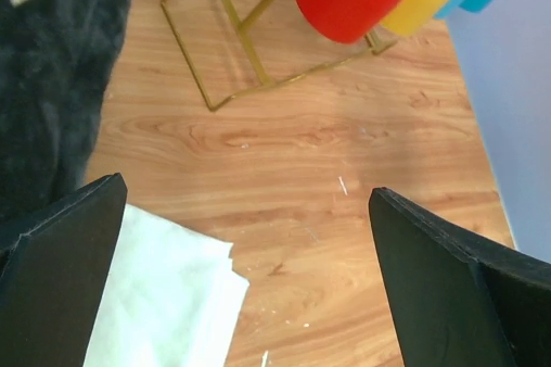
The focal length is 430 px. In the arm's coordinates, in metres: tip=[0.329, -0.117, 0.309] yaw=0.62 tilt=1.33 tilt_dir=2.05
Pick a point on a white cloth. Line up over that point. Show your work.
White cloth: pixel (171, 301)
Where the gripper would land: (89, 269)
Offset right in the picture ~ 0.076 m
Offset up in the picture ~ -0.024 m
Picture right, in the arm's axes = (cos(yaw), sin(yaw)) = (cos(0.62), sin(0.62)) = (0.814, 0.581)
Picture up, in the arm's axes = (-sin(yaw), cos(yaw)) = (-0.581, 0.814)
Move = offset right * picture right + offset up * picture up = 0.076 * (0.814, 0.581) + (-0.024) * (-0.581, 0.814) = (0.076, 0.025) m
Target = tip + move = (0.329, -0.117) + (0.076, 0.025) = (0.405, -0.092) m
Distance to move = sqrt(0.076**2 + 0.025**2) = 0.080 m
Lined up before the move (within 0.02 m)? 0.080 >= 0.02, so no
